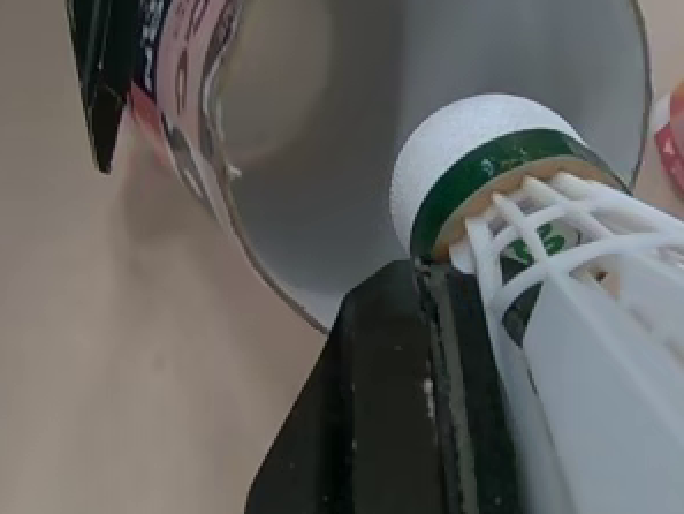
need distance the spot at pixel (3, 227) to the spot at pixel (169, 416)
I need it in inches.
The spot at pixel (3, 227) and the spot at pixel (169, 416) sit about 2.6 in from each other.
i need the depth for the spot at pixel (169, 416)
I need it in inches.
The distance between the lens and the spot at pixel (169, 416) is 9.0 in.
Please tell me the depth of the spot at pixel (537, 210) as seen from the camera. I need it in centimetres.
The spot at pixel (537, 210) sits 8.6 cm from the camera.
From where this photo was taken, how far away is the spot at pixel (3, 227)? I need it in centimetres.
The range from the camera to the spot at pixel (3, 227) is 23.7 cm.
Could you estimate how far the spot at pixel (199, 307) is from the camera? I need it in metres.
Looking through the camera, the spot at pixel (199, 307) is about 0.244 m away.
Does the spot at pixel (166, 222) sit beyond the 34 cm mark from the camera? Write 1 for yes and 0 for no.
0
